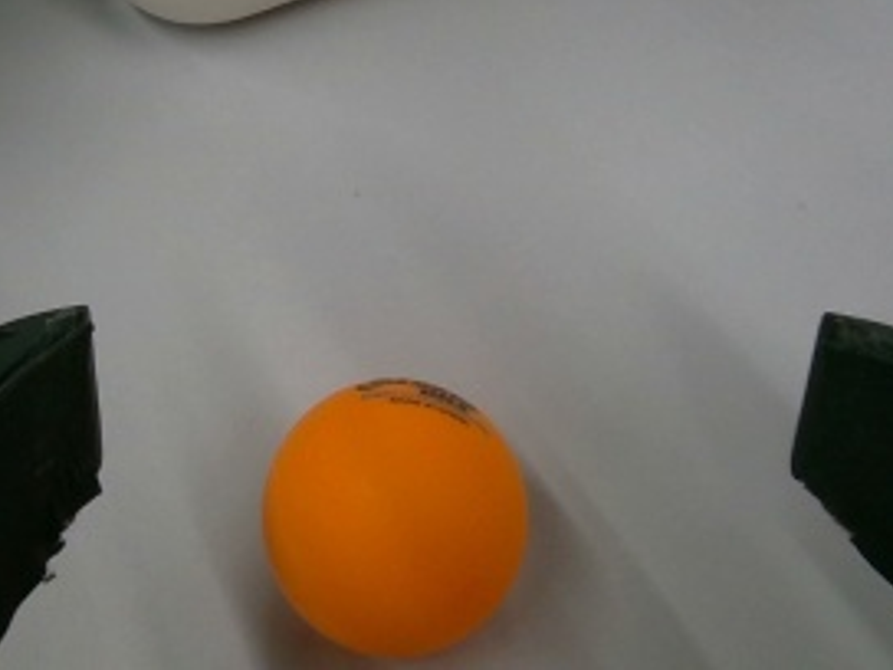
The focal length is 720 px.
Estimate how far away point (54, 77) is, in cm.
20.4
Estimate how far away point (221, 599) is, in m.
0.122
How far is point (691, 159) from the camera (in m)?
0.176
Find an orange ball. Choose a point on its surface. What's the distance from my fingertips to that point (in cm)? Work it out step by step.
Where the fingertips would meet: at (429, 317), depth ≈ 11.2 cm
Orange ball: at (395, 523), depth ≈ 9.3 cm
Ahead = object depth - fingertip depth = 9.3 - 11.2 = -1.9 cm
Right of the fingertips ≈ -0.6 cm
Down from the fingertips ≈ 2.6 cm
Total distance = √(ahead² + right² + down²) = √((-1.9)² + (-0.6)² + 2.6²) = 3.3 cm
